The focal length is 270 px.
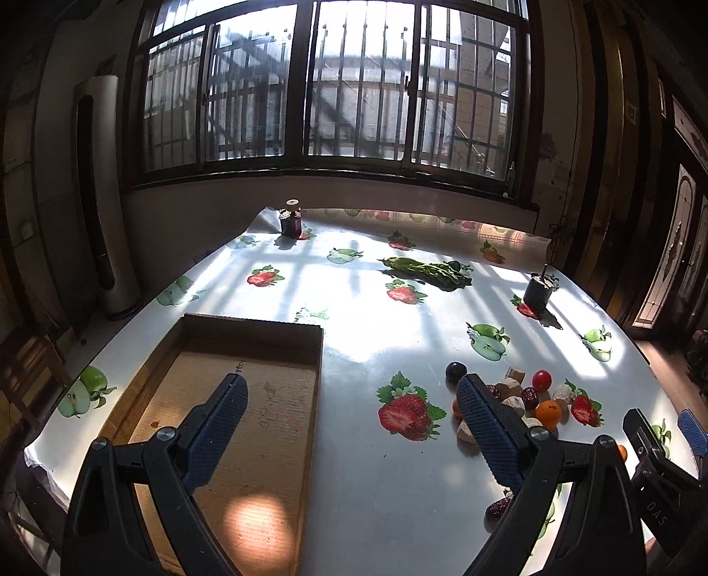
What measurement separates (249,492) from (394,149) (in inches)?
59.39

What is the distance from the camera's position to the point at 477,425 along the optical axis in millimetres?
87

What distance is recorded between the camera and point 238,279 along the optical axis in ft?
1.623

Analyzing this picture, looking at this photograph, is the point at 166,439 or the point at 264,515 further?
the point at 264,515

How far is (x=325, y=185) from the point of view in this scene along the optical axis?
1.283m

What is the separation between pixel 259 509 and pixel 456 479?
0.177 metres

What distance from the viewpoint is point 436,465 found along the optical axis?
0.214 metres

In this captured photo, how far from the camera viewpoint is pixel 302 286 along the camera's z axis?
483 millimetres

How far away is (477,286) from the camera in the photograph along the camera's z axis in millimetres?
533

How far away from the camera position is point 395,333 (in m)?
0.385

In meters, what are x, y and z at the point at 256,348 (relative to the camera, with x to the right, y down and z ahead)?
(-0.124, 0.065, 0.333)

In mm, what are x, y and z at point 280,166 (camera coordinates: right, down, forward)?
(-401, -731, 1347)

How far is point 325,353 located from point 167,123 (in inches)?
78.27

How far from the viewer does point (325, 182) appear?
1273 millimetres

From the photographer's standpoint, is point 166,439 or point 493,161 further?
point 493,161

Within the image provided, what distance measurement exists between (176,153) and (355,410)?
1.990 m

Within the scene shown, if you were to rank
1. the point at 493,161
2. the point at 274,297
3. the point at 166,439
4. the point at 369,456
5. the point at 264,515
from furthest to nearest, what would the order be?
the point at 493,161
the point at 274,297
the point at 369,456
the point at 264,515
the point at 166,439
